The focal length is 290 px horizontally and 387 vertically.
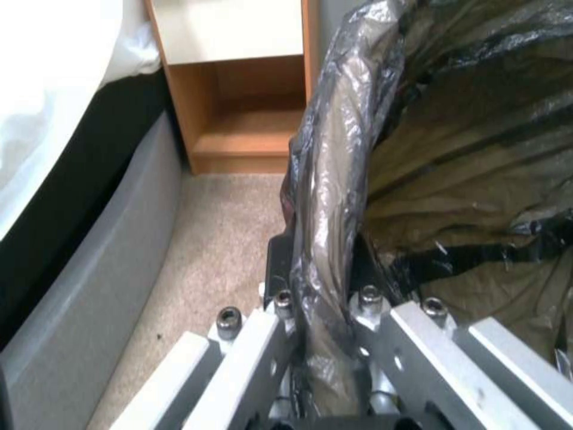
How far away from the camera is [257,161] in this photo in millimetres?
958

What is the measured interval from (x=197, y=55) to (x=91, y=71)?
373 millimetres

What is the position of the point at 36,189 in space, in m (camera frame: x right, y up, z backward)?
(-0.338, 0.029, -0.406)

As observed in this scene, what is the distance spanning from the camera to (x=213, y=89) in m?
1.096

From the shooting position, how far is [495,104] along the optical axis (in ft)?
0.580

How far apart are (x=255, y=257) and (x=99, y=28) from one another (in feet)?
1.529

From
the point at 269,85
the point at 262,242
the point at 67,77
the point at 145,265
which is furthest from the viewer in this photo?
the point at 269,85

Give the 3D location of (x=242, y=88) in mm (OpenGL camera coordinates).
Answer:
(-166, 374, -1157)

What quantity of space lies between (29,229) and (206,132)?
2.109 feet

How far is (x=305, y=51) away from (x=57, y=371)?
0.682 metres

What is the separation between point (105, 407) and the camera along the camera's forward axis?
21.77 inches

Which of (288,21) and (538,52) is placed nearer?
(538,52)

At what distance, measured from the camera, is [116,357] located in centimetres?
58.4

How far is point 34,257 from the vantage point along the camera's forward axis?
45.2 centimetres

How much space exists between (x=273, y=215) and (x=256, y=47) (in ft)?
1.081

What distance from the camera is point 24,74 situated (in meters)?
0.379

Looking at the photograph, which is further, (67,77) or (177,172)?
(177,172)

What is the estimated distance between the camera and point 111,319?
0.568 meters

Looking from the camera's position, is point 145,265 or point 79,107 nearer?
point 79,107

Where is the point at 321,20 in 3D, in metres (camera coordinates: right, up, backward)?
(0.122, 0.492, -0.996)

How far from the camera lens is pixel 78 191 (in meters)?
0.530

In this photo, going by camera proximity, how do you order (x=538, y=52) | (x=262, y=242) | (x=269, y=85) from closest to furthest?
1. (x=538, y=52)
2. (x=262, y=242)
3. (x=269, y=85)

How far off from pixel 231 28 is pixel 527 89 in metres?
0.692
